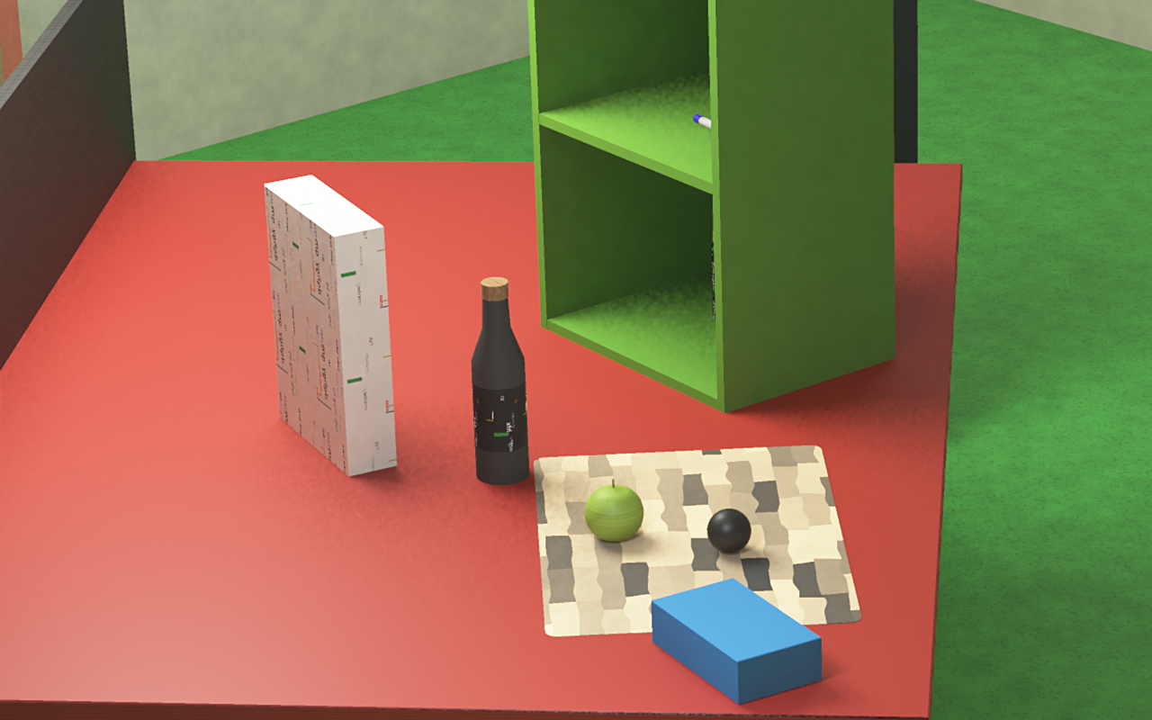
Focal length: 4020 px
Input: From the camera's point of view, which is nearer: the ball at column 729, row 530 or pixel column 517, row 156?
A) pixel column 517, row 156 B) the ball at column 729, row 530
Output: B
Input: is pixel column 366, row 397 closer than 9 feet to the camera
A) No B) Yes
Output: A
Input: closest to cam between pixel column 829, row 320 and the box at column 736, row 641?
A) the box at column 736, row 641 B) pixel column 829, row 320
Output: A
